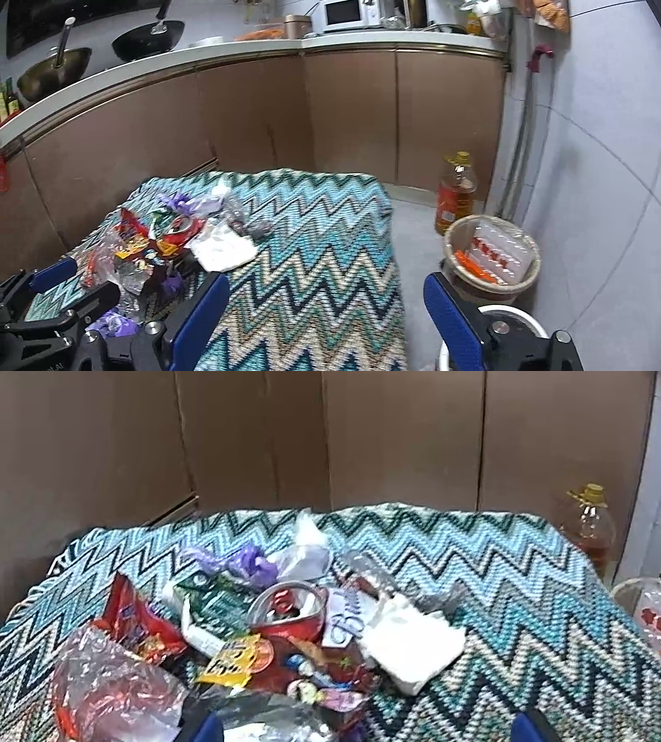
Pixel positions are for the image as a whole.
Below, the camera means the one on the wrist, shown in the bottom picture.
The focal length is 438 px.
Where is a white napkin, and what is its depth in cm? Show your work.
Pixel: (410, 643)
Opposite edges: (378, 605), (443, 671)
Apparent span = √((443 − 378)² + (671 − 605)²) = 93 px
True span ≈ 6.2 cm
Distance from the camera = focal length × true span / apparent span = 438 × 6.2 / 93 = 29.2 cm
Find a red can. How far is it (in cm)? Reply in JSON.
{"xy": [289, 614], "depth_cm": 28.5}
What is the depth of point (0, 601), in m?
0.380
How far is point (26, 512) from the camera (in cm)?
39.8
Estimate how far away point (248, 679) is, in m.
0.197
